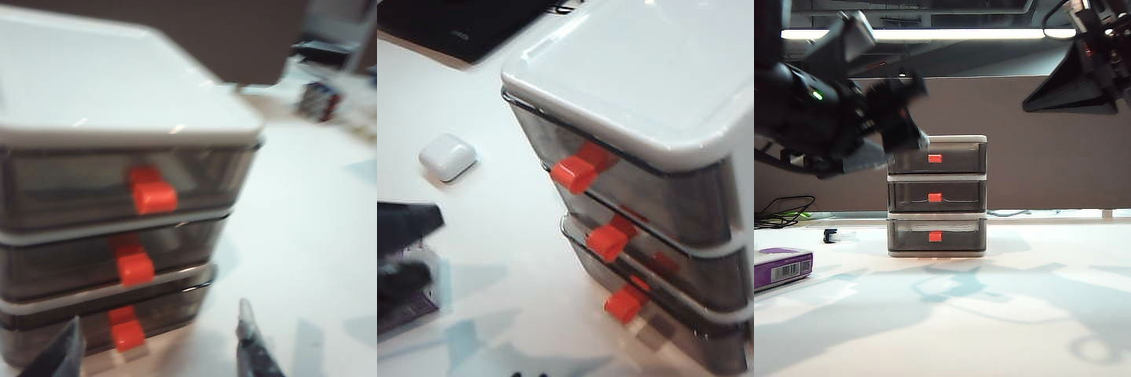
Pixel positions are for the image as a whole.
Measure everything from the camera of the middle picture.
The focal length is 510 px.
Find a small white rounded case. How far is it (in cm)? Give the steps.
Position in the image: (448, 156)
Edges: (432, 172), (463, 141)
Size in the image = sqrt((463 - 432)^2 + (172 - 141)^2) = 44 px
Actual size: about 4.1 cm
Depth = focal length * actual size / size in the image = 510 * 4.1 / 44 = 47.5 cm
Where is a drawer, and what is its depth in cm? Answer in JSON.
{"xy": [719, 118], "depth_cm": 17.8}
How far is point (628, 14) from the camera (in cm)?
26.0
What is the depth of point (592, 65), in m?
0.234
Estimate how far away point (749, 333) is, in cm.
26.0
